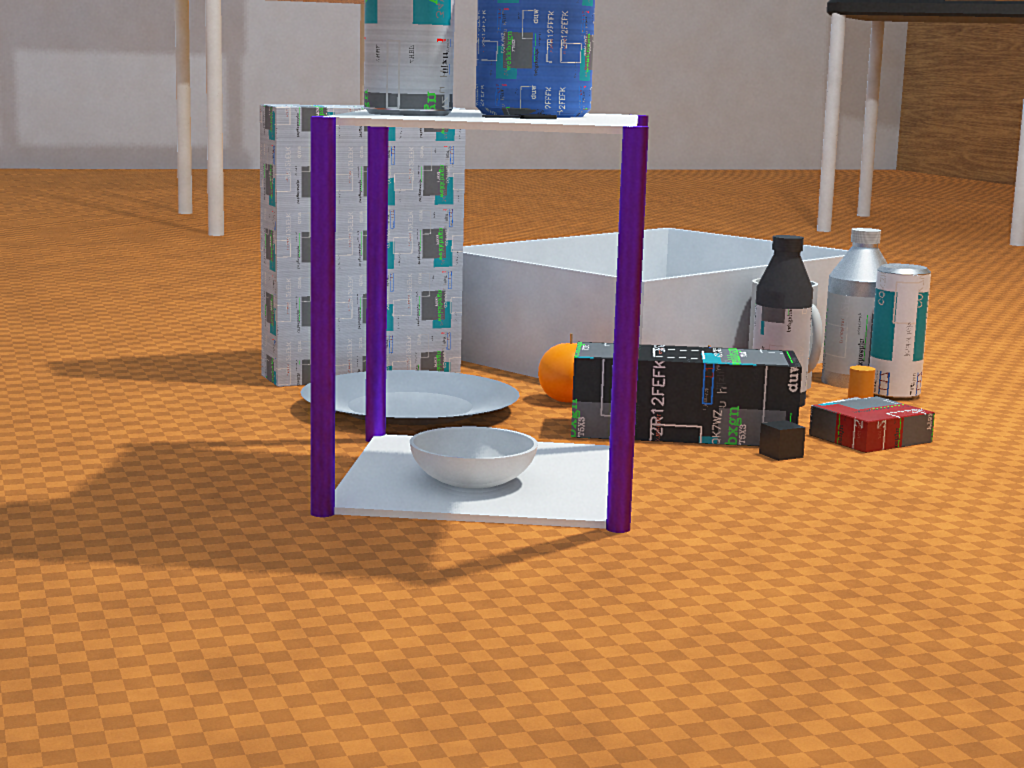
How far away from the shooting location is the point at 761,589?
3.201 feet

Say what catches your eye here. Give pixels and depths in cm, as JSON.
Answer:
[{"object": "box", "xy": [411, 245], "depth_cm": 155.3}]

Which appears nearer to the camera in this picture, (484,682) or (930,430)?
(484,682)

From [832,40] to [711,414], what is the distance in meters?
1.88

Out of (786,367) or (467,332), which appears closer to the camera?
(786,367)

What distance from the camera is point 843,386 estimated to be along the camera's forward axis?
1.59 m

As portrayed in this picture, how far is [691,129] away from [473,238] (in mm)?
2114

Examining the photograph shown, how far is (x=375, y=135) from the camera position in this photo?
1261 mm

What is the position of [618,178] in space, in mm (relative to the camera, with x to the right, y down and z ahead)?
(304, -587, 4334)

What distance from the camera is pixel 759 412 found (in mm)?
1334

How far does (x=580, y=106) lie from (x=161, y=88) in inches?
127.97

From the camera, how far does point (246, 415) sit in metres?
1.40

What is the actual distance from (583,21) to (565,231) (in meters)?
1.83

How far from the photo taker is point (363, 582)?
0.97 metres

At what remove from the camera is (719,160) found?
481.3 cm

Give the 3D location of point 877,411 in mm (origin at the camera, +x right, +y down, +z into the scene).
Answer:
(328, 25, 1361)

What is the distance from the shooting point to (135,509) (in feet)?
3.63

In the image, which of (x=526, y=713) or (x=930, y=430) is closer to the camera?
(x=526, y=713)
